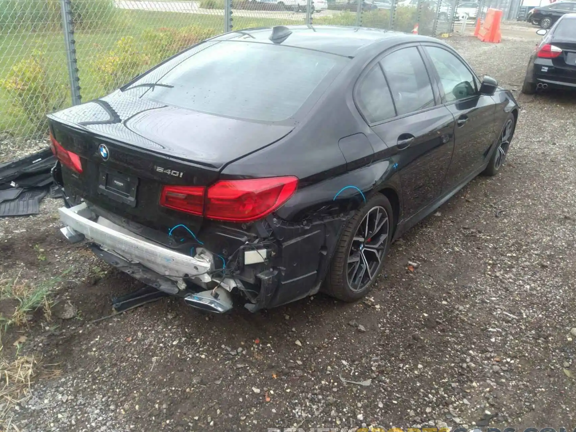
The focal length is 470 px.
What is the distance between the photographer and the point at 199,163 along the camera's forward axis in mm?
2235

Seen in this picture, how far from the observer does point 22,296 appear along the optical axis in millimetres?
2955

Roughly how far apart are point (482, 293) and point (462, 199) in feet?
5.98

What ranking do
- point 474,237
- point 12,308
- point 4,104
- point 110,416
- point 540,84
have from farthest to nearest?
point 540,84, point 4,104, point 474,237, point 12,308, point 110,416

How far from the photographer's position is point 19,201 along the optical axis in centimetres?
428

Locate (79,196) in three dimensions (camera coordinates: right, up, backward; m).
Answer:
(-1.29, 0.12, -2.89)

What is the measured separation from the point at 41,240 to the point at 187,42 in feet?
13.6

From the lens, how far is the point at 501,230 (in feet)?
14.5

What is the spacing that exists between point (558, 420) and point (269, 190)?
6.28 feet

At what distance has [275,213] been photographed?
2.34m

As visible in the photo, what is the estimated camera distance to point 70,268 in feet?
11.1

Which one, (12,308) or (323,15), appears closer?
(12,308)

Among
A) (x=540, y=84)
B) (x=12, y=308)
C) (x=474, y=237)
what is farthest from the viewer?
(x=540, y=84)

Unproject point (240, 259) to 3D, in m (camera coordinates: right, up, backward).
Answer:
(-0.24, -0.22, -2.35)

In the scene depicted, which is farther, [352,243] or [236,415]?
[352,243]

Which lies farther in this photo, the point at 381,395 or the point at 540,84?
the point at 540,84

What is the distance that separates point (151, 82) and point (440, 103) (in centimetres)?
223

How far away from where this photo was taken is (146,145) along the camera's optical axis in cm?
239

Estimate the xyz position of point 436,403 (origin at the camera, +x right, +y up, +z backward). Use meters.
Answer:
(0.79, -1.00, -2.52)

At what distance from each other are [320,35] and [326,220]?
157cm

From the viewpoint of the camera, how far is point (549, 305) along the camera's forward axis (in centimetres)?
338

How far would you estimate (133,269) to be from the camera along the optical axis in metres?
2.79

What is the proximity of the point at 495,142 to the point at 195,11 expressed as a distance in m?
4.35
